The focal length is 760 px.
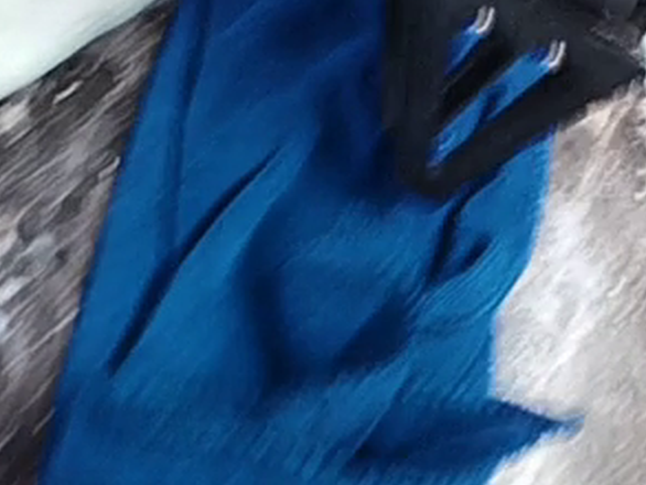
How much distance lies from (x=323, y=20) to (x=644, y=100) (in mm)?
147

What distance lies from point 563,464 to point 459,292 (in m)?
0.07

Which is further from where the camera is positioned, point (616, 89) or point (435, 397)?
point (435, 397)

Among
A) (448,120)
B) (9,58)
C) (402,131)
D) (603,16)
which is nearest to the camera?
(603,16)

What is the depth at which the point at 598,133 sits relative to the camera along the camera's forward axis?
0.29 m

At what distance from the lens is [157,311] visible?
21.4 cm

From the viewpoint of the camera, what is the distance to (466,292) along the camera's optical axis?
0.23 metres

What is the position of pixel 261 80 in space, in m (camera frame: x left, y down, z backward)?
(0.020, -0.054, -0.246)

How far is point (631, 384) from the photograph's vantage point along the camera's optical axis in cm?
25.3

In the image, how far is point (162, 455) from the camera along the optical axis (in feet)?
0.65

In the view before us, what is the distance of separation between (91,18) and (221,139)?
0.06 meters

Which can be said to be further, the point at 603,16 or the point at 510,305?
the point at 510,305

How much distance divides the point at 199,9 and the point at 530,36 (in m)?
0.13

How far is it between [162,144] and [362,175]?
0.07m

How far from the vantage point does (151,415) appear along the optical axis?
204 millimetres

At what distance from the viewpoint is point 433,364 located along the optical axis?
0.23m

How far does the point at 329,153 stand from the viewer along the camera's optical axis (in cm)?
23.9

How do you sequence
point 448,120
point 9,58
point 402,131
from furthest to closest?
point 448,120 → point 9,58 → point 402,131

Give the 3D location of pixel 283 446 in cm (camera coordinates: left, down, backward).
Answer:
(1.1, 5.5, -20.0)

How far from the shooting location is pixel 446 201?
0.22 m

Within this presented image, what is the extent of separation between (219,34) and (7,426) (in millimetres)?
147

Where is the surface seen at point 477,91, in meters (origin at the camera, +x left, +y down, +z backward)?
(-0.051, -0.051, -0.246)

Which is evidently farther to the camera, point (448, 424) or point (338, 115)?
point (338, 115)
